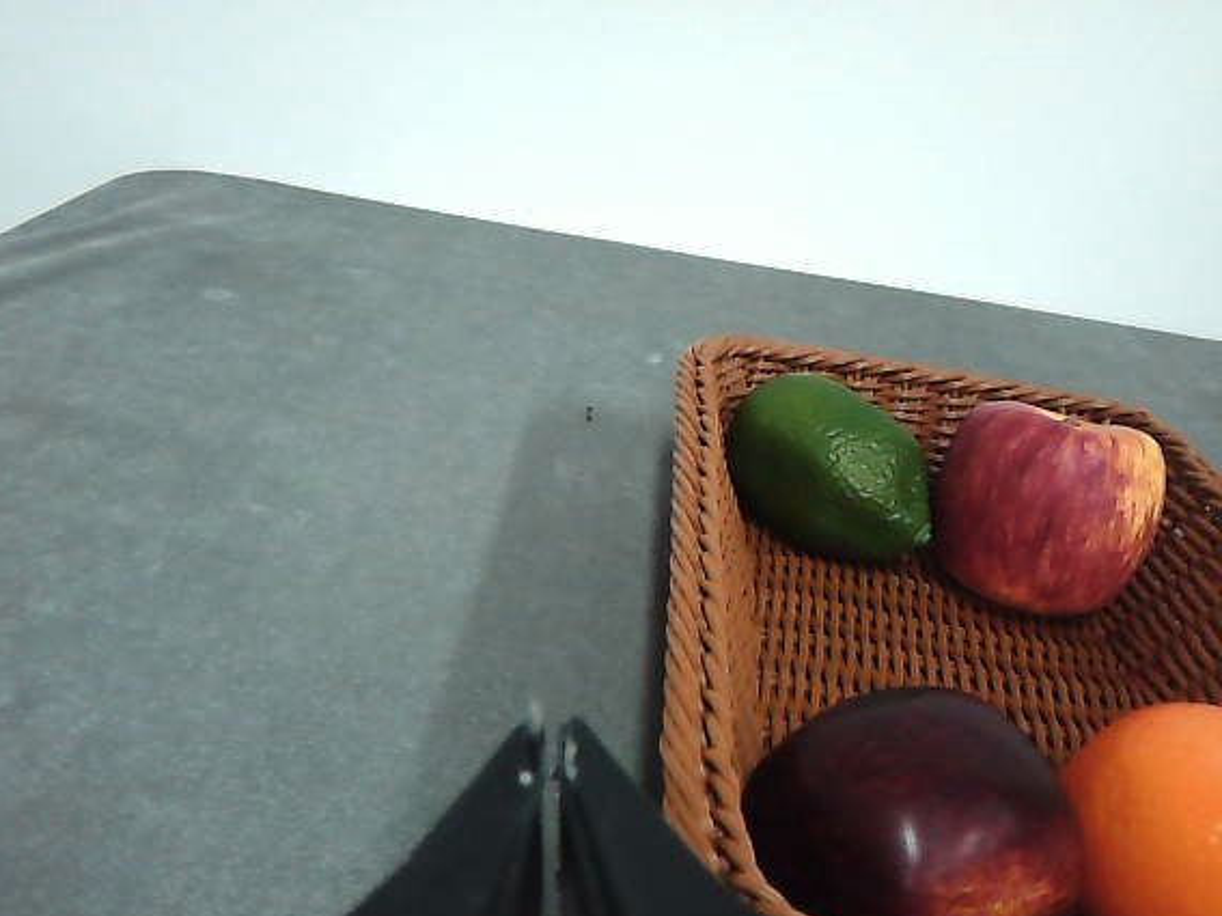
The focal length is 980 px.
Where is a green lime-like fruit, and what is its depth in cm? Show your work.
Location: (830, 466)
Edge pixels: (736, 409), (930, 538)
Size in pixels = sqrt((930 - 736)**2 + (538 - 409)**2) = 233 px
Actual size ~ 8.3 cm
Depth = focal length * actual size / size in pixels = 980 * 8.3 / 233 = 34.9 cm
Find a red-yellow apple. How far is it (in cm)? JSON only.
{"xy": [1046, 505], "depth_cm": 31.9}
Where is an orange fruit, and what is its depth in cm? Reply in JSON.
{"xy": [1158, 850], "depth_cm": 20.3}
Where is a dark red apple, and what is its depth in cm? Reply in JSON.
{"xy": [912, 820], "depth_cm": 19.4}
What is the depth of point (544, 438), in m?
0.444
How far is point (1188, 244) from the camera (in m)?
0.677
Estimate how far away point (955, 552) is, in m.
0.344
